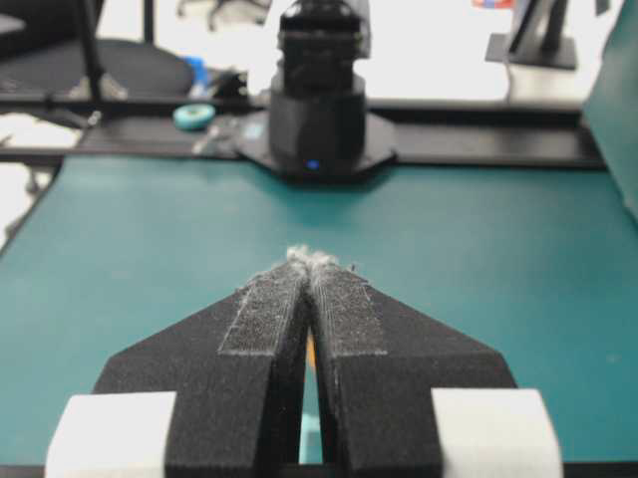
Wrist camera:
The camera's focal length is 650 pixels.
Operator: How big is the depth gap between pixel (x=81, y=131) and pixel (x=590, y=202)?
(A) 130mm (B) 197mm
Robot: (A) 130mm
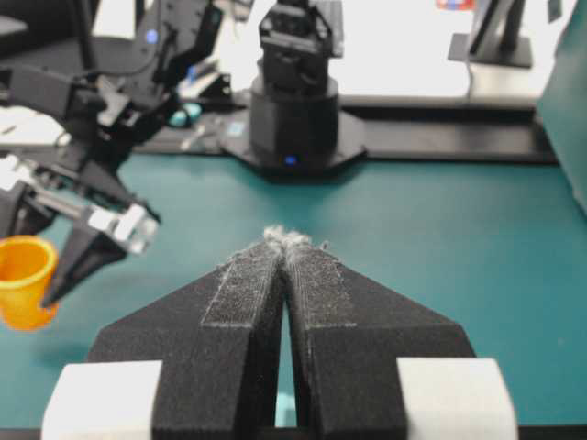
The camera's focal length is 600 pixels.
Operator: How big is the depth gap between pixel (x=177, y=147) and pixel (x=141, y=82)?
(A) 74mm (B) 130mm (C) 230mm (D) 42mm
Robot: (C) 230mm
